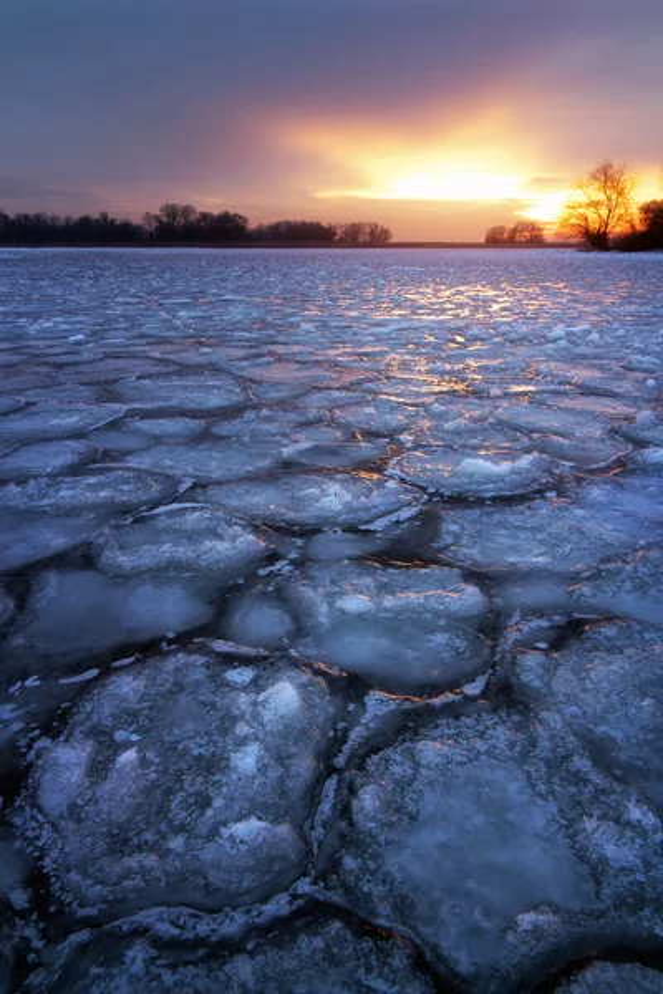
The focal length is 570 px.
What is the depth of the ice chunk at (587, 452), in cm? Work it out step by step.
Opposite edges: (537, 447), (628, 450)
Physical size ~ 36.8 cm
Size in pixels = sqrt((628 - 537)**2 + (450 - 447)**2) = 91 px
Distance from the camera = focal length * physical size / size in pixels = 570 * 36.8 / 91 = 230.5 cm
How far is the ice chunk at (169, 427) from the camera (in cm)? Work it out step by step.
Opposite edges: (122, 429), (206, 429)
Physical size ~ 37.9 cm
Size in pixels = 206 - 122 = 84 px
Distance from the camera = focal length * physical size / size in pixels = 570 * 37.9 / 84 = 257.2 cm
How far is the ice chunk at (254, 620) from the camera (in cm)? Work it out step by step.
Opposite edges: (222, 625), (295, 626)
Physical size ~ 16.1 cm
Size in pixels = sqrt((295 - 222)**2 + (626 - 625)**2) = 73 px
Distance from the camera = focal length * physical size / size in pixels = 570 * 16.1 / 73 = 125.7 cm
